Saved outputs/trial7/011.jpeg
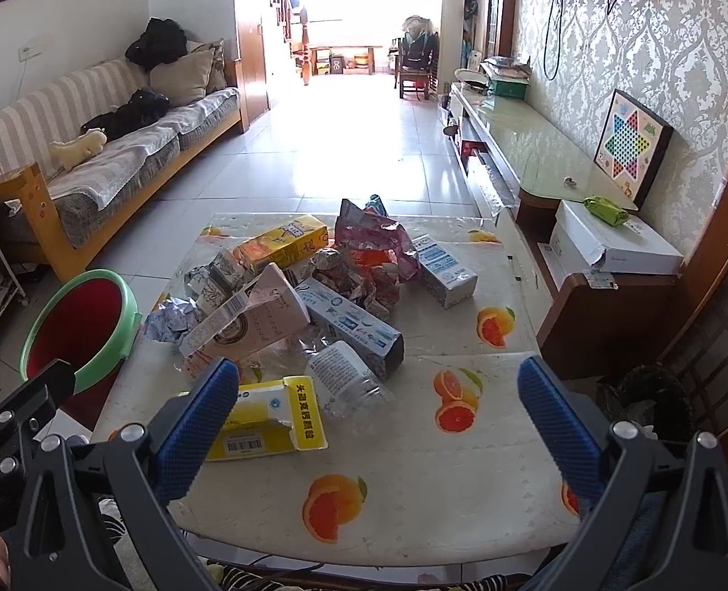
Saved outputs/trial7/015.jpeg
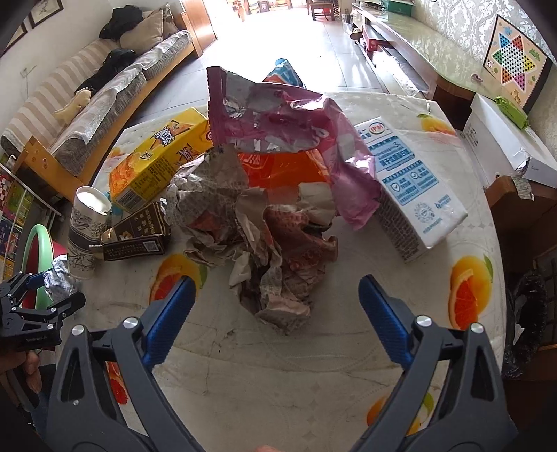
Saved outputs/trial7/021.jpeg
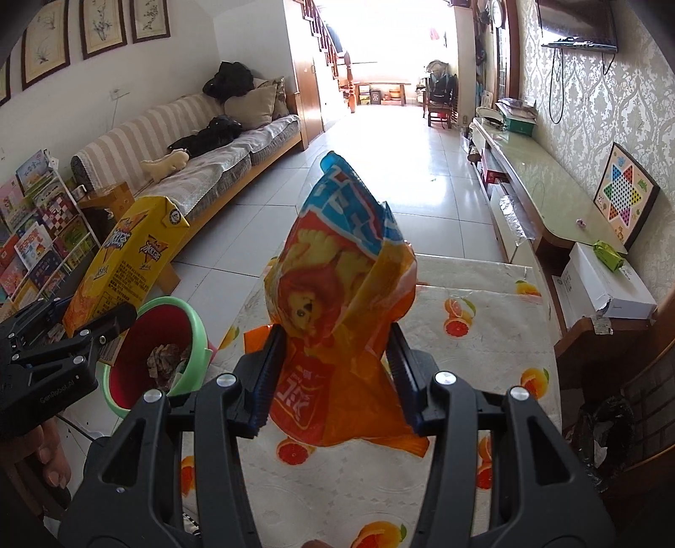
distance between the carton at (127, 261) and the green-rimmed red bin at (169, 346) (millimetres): 390
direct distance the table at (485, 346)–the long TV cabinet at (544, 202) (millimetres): 686
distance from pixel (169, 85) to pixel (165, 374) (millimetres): 2243
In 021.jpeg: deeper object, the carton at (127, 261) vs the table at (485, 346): table
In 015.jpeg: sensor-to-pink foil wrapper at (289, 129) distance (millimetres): 129
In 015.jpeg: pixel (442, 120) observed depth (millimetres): 190
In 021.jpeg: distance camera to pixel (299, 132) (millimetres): 2145
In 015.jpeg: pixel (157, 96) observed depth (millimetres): 1339
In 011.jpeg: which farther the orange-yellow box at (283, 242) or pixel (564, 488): orange-yellow box at (283, 242)
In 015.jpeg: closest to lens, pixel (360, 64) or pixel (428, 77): pixel (428, 77)
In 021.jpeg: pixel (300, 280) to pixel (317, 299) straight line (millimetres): 10
